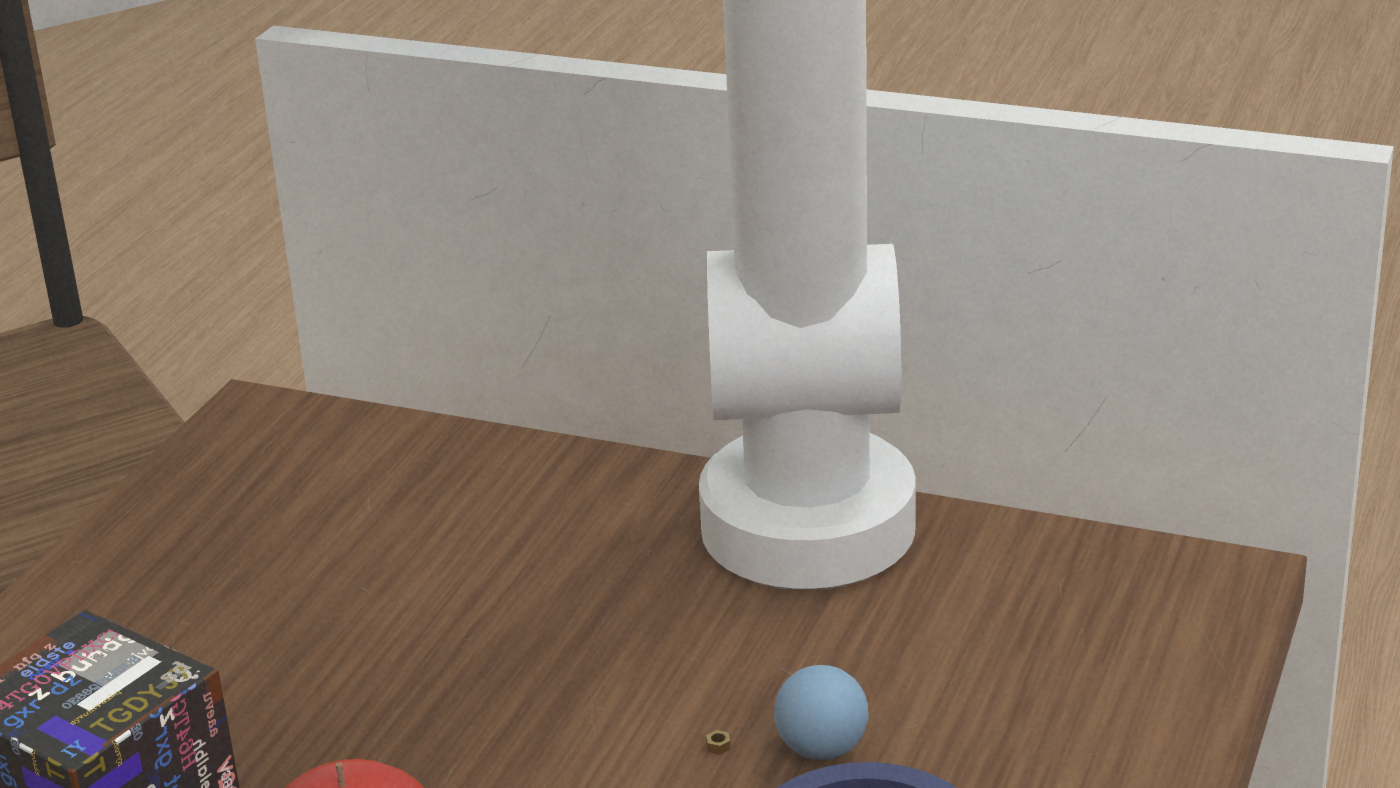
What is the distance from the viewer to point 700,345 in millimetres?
1330

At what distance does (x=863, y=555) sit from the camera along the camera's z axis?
1136 millimetres

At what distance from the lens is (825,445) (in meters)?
1.126

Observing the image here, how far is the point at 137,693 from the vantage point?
90.8 centimetres

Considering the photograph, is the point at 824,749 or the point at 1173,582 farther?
the point at 1173,582

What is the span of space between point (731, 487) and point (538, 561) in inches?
3.97

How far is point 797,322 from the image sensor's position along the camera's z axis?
3.571ft

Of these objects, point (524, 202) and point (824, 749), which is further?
point (524, 202)

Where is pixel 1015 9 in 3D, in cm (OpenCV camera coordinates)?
(53.6, -65.3, 414.8)

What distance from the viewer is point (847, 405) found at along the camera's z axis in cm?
111.1

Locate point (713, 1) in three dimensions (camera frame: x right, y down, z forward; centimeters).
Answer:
(2.3, -68.2, 424.4)

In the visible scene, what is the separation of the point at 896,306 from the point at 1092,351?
7.51 inches

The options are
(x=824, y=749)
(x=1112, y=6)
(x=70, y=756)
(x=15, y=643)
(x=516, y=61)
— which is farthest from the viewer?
(x=1112, y=6)

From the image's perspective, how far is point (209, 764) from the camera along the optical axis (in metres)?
0.930

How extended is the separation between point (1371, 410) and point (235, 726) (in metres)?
2.150

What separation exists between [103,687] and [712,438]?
50.9 cm

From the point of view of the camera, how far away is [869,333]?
108.9 cm
